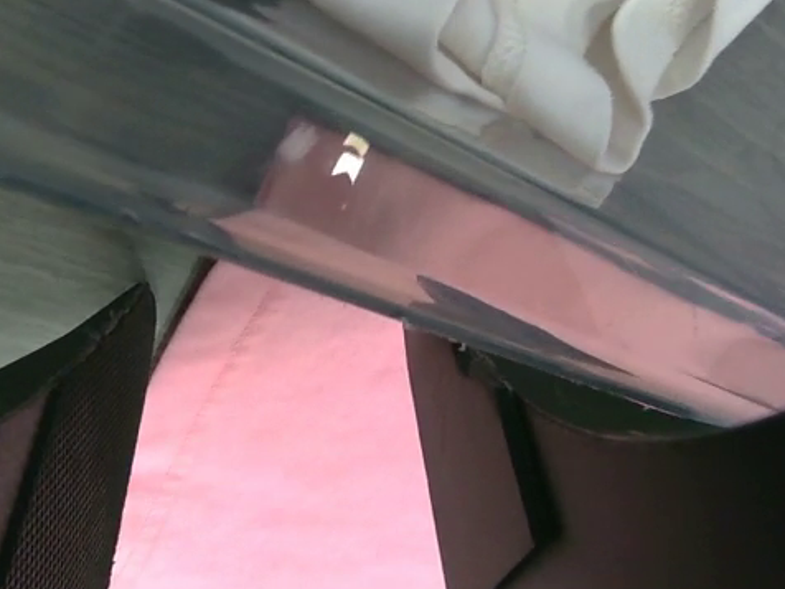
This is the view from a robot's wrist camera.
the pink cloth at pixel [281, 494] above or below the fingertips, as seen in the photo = below
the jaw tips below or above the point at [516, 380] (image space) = above
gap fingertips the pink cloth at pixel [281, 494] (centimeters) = 7.6
